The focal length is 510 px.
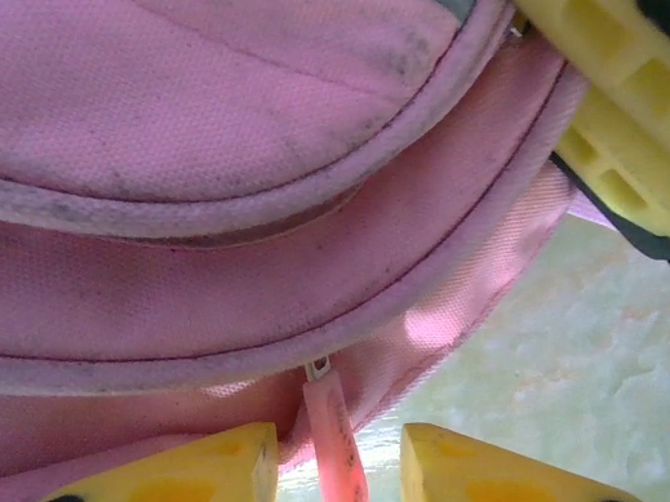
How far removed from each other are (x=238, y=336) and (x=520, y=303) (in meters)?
0.16

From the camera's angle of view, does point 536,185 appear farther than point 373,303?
Yes

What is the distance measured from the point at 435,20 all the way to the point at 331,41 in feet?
0.05

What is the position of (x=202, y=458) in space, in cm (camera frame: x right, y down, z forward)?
(-2.0, 3.1, 7.5)

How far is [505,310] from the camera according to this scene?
0.21 meters

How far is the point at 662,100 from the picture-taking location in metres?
0.07

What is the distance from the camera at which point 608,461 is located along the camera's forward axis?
23.5 centimetres

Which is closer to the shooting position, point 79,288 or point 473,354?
point 79,288

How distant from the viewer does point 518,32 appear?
3.19 inches

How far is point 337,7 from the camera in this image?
0.07 meters

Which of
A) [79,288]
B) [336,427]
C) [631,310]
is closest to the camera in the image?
[79,288]

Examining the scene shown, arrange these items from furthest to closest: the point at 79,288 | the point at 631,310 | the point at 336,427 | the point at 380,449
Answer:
the point at 631,310 > the point at 380,449 > the point at 336,427 > the point at 79,288

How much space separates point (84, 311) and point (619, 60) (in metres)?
0.08

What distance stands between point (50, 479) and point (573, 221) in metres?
0.20

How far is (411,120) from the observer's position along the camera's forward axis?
73 mm

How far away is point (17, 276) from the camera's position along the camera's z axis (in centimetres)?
6.5

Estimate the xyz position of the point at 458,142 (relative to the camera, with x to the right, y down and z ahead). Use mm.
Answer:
(20, -17, 80)

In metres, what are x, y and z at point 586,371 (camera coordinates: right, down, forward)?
(0.112, 0.054, 0.225)

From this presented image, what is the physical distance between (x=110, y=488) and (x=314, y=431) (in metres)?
0.04

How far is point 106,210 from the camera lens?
60 millimetres

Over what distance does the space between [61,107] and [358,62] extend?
0.04m

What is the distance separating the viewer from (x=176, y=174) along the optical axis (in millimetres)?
63

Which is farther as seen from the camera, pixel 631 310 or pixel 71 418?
pixel 631 310
